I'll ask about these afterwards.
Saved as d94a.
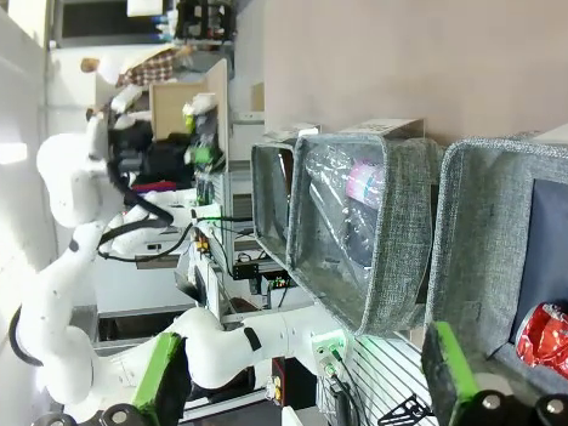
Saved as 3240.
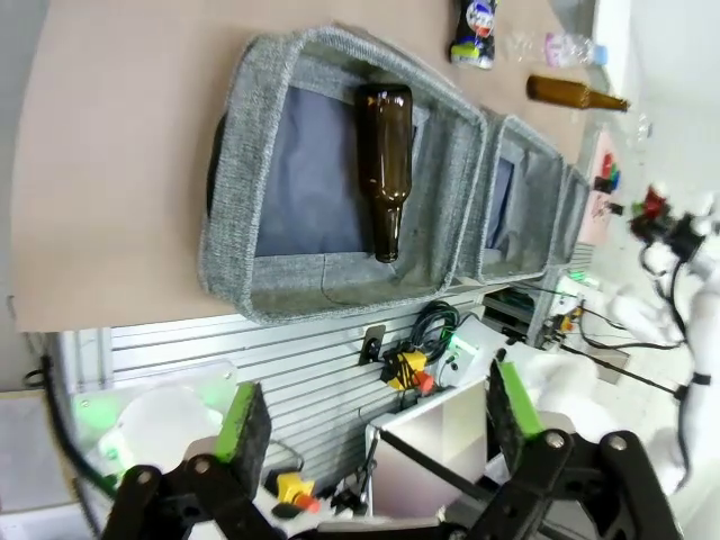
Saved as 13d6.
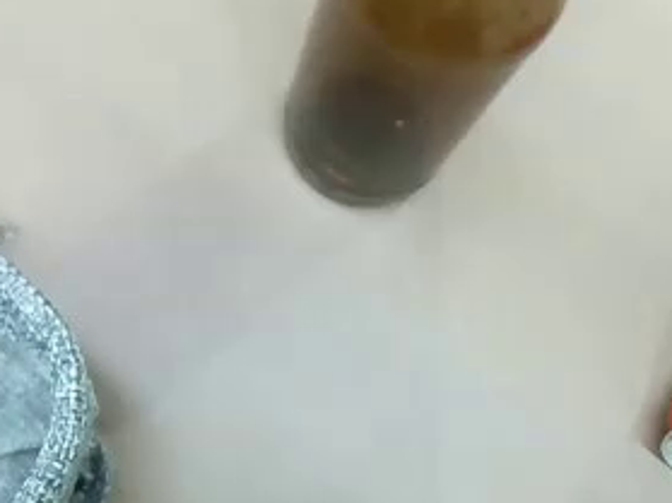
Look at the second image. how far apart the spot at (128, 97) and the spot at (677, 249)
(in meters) 0.86 m
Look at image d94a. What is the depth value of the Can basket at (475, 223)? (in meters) 0.38 m
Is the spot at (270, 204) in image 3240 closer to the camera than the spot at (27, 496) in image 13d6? no
